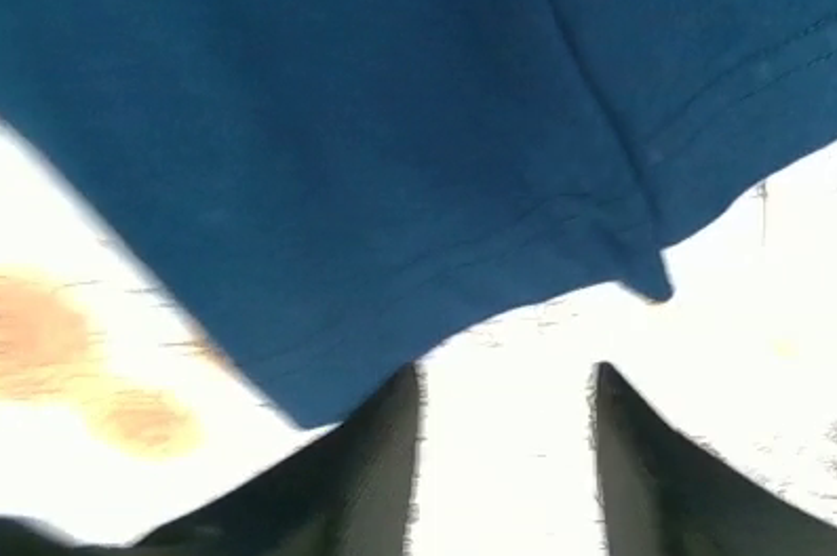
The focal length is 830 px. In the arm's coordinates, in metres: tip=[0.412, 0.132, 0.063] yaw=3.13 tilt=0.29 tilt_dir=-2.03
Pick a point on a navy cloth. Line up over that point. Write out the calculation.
Navy cloth: at (397, 43)
Where the gripper would land: (478, 225)
Gap right in the image ≈ -0.016 m
Gap up in the image ≈ 0.044 m
Image right, in the arm's axes = (cos(yaw), sin(yaw)) = (cos(3.13), sin(3.13)) = (-1.000, 0.012)
Image up, in the arm's axes = (-sin(yaw), cos(yaw)) = (-0.012, -1.000)
Move = gap right × image right + gap up × image up = -0.016 × (-1.000, 0.012) + 0.044 × (-0.012, -1.000) = (0.015, -0.044) m
Goal = tip + move = (0.412, 0.132) + (0.015, -0.044) = (0.427, 0.088) m
Length of the move = √(0.015² + (-0.044)²) = 0.046 m
Lined up before moving (within 0.02 m)? 0.046 ≥ 0.02, so no
